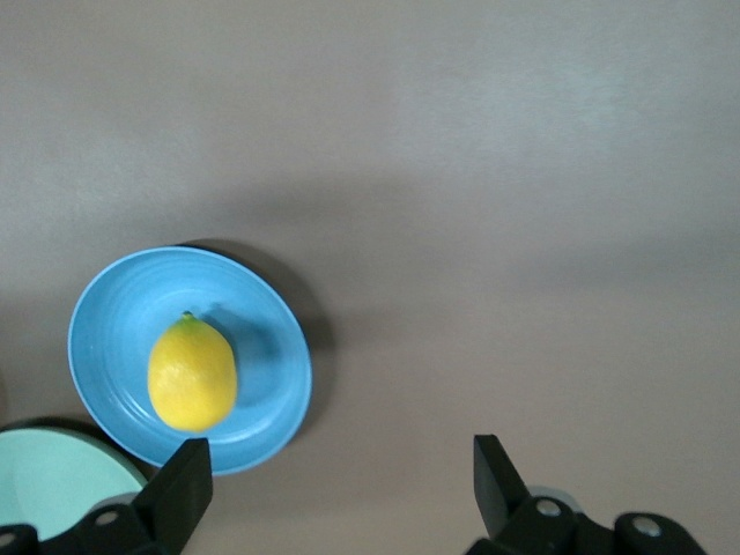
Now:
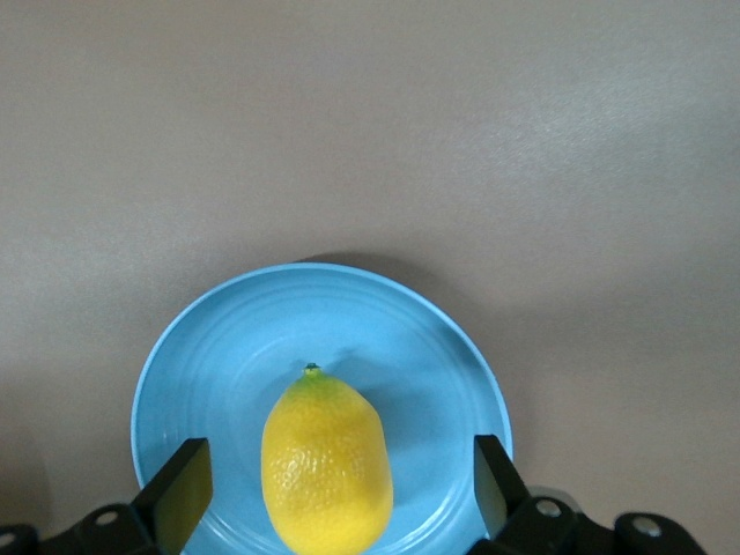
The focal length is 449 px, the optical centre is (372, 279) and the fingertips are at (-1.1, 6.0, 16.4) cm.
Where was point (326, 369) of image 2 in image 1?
[202, 315]
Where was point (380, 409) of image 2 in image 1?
[236, 342]
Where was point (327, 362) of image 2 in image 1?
[203, 310]
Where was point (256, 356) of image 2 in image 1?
[158, 302]
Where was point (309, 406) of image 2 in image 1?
[178, 337]
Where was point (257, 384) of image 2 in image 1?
[157, 320]
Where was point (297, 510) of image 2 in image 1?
[165, 397]
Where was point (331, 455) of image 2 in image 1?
[187, 367]
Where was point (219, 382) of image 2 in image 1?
[132, 316]
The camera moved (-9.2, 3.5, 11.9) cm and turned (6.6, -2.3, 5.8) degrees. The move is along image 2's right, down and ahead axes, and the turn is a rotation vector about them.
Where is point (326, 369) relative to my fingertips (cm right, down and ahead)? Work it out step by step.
Match in image 1: (202, 315)
Lens distortion: small
With the camera's turn undone = (202, 315) rotated by (-6.6, 2.3, -5.8) degrees = (227, 383)
Shift in x = 227 - 326 = -99 px
Pixels from centre = 227 - 372 = -145 px
Depth = (focal length * move right - pixels from centre * move ahead) / shift = (449 * (-9.2) - (-145) * 11.9) / (-99) = (-4130.8 - (-1725.5)) / (-99) = -2405.3 / (-99) = 24.3 cm
Right of the camera = (x - centre x) * depth / focal length = (326 - 372) * 24.3 / 449 = -2.5 cm
Down from the camera = (y - centre y) * depth / focal length = (369 - 279) * 24.3 / 449 = 4.9 cm
Offset = (right, down, depth) - fingertips = (-2.5, 4.9, 24.3) - (-1.1, 6.0, 16.4) = (-1.4, -1.1, 7.9) cm
Between the fingers? no
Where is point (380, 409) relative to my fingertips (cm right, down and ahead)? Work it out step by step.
Match in image 1: (236, 342)
Lens distortion: small
With the camera's turn undone = (236, 342) rotated by (-6.6, 2.3, -5.8) degrees = (262, 408)
Shift in x = 262 - 380 = -118 px
Pixels from centre = 262 - 372 = -110 px
Depth = (focal length * move right - pixels from centre * move ahead) / shift = (449 * (-9.2) - (-110) * 11.9) / (-118) = (-4130.8 - (-1309)) / (-118) = -2821.8 / (-118) = 23.9 cm
Right of the camera = (x - centre x) * depth / focal length = (380 - 372) * 23.9 / 449 = 0.4 cm
Down from the camera = (y - centre y) * depth / focal length = (409 - 279) * 23.9 / 449 = 6.9 cm
Offset = (right, down, depth) - fingertips = (0.4, 6.9, 23.9) - (-1.1, 6.0, 16.4) = (1.5, 0.9, 7.5) cm
Between the fingers? no
